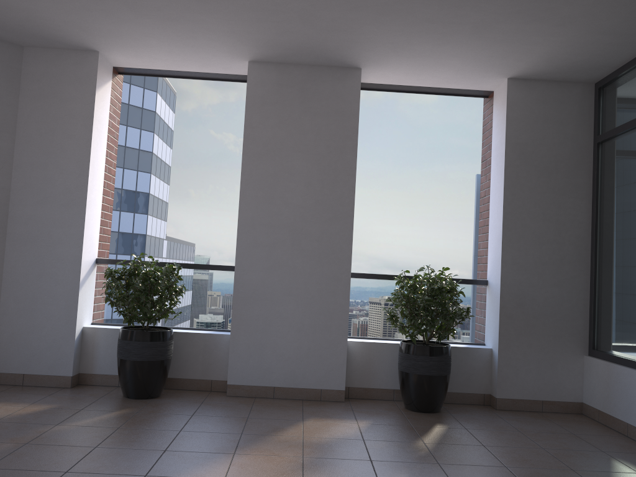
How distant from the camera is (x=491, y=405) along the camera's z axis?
4.82 metres

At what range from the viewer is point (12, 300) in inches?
183

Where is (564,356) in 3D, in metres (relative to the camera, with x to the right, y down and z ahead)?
(2.13, 1.02, 4.75)

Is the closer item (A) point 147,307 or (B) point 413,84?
(A) point 147,307

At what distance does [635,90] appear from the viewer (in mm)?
4328

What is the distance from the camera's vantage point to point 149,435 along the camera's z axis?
3.48 metres

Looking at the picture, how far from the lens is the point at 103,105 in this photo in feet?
16.3

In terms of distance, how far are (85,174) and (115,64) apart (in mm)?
1123

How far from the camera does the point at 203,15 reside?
400 centimetres

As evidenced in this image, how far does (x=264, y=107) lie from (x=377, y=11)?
55.4 inches

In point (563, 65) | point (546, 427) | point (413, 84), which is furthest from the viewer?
point (413, 84)

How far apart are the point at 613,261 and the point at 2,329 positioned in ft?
16.7

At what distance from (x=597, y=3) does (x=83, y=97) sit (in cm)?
404

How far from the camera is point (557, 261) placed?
480 centimetres

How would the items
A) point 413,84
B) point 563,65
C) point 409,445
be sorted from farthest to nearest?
1. point 413,84
2. point 563,65
3. point 409,445

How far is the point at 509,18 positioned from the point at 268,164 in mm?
2196

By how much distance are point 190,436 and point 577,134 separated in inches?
159

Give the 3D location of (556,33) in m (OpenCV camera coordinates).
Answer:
(1.72, -1.48, 3.99)

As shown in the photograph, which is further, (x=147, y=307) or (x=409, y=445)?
(x=147, y=307)

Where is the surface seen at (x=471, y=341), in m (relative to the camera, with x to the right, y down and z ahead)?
(1.42, 0.95, 5.08)

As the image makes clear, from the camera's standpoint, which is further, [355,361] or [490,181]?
[490,181]

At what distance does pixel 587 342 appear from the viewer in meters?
4.76

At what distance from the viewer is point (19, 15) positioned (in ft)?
13.7
